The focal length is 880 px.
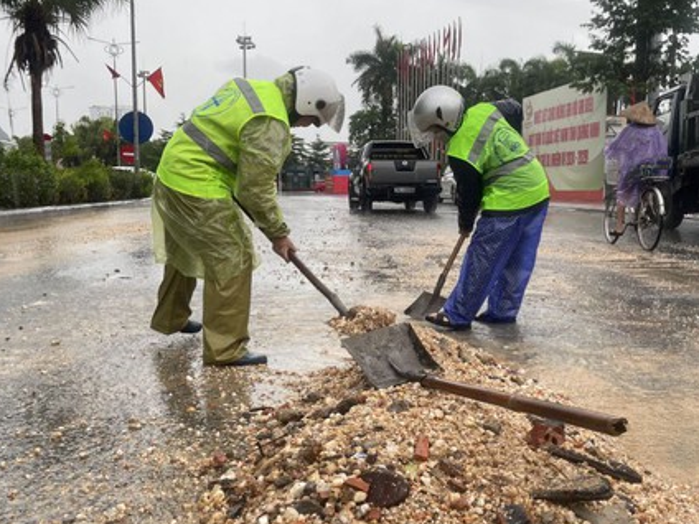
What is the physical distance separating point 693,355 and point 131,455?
124 inches

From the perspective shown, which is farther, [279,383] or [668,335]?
[668,335]

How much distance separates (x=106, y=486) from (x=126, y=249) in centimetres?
856

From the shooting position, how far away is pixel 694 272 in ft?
28.6

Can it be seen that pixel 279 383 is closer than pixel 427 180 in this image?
Yes

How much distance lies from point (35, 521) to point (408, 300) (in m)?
4.52

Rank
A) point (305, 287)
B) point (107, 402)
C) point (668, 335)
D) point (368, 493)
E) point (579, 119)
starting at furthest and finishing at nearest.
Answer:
point (579, 119), point (305, 287), point (668, 335), point (107, 402), point (368, 493)

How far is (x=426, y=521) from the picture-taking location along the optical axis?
7.45 feet

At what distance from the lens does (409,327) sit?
3.67m

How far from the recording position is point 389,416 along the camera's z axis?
2.93 m

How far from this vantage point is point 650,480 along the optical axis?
2.73 m

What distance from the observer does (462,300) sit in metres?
5.77

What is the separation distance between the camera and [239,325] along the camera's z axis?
4.59 metres

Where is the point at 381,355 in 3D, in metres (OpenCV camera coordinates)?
(0.13, 0.38, 3.57)

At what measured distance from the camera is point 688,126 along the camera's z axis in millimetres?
13391

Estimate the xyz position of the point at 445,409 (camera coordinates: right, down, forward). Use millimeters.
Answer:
(333, 510, 3024)

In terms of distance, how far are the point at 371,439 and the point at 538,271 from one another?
6.45m

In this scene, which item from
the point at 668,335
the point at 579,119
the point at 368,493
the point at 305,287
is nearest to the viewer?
the point at 368,493

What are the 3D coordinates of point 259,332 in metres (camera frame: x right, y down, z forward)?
(-0.55, 0.44, 5.54)

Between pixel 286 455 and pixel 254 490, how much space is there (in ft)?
0.54

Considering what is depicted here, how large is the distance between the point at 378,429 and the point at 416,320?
10.4ft

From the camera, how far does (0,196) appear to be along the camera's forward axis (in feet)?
60.7
